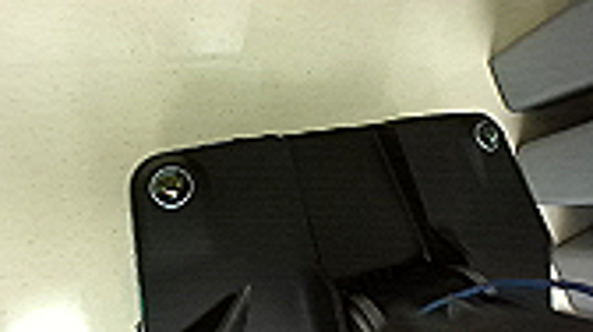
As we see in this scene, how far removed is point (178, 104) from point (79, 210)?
0.305 meters

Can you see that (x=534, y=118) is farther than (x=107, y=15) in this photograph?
Yes

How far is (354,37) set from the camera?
930 mm

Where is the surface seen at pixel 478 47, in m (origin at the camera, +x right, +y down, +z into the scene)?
(0.598, -0.390, 1.050)

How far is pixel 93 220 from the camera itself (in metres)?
0.659

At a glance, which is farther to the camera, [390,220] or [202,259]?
[390,220]

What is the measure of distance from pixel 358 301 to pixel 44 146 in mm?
697

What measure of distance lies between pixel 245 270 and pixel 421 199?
0.290 meters

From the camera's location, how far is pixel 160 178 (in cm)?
42.8

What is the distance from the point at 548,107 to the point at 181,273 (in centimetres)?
124.2

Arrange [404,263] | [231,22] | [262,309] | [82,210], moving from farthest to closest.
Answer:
[231,22] > [82,210] > [404,263] > [262,309]

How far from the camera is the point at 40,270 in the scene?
62.3 cm

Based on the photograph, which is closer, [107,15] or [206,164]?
[206,164]

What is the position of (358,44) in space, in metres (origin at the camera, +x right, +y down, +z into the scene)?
(0.179, -0.354, 0.928)

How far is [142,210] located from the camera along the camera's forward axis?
1.379ft

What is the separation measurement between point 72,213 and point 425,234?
26.68 inches

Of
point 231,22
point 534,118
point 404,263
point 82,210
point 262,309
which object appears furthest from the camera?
point 534,118

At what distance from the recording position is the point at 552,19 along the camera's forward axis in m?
0.866

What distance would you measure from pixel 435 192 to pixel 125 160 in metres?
0.626

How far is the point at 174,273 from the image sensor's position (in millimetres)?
412

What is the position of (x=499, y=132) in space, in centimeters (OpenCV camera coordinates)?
(37.0, -6.1, 58.2)

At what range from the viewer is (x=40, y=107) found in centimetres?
68.3

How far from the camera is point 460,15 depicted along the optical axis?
41.61 inches
